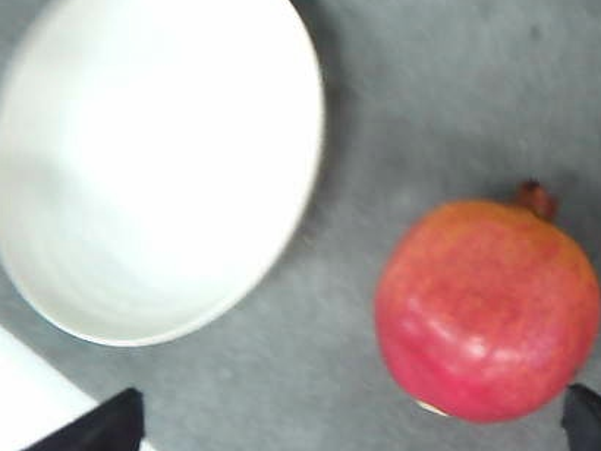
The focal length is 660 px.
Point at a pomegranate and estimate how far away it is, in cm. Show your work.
Location: (488, 295)
Endpoints: (384, 359), (587, 258)
Apparent size = sqrt((587 - 384)^2 + (359 - 258)^2) = 227 px
Real size ≈ 7.5 cm
Distance from the camera = focal length * real size / apparent size = 660 * 7.5 / 227 = 21.8 cm
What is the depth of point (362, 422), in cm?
29.4
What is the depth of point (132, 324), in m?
0.321
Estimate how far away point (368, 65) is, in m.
0.311
